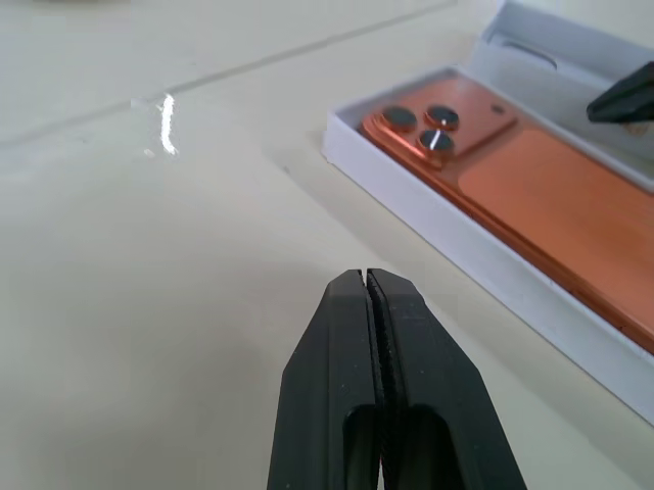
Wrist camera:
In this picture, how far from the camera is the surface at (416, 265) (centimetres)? 14.7 centimeters.
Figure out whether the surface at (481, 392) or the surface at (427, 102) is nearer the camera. The surface at (481, 392).
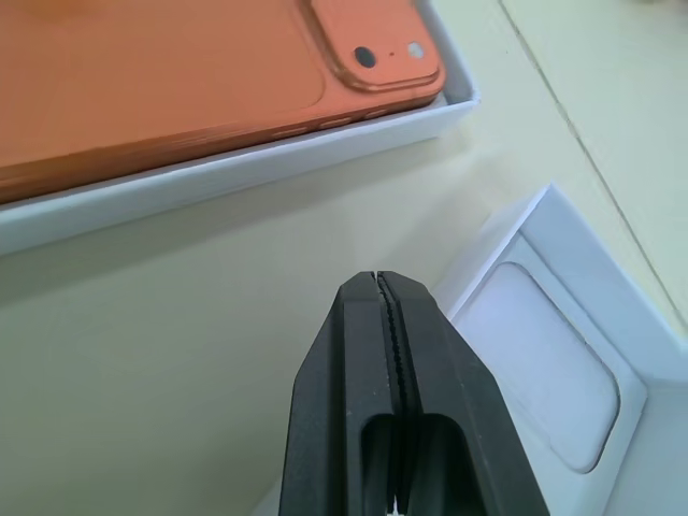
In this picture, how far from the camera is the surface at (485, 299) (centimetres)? 14.7 centimeters.
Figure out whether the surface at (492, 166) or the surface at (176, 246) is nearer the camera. The surface at (176, 246).
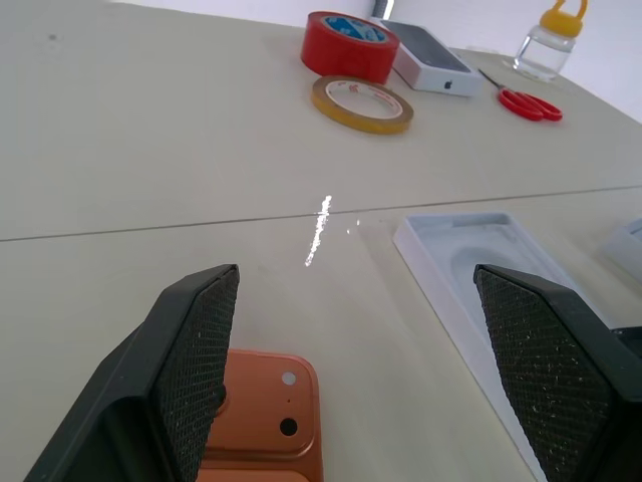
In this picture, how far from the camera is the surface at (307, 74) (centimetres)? 44.4 centimeters.
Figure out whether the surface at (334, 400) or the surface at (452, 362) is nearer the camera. The surface at (334, 400).
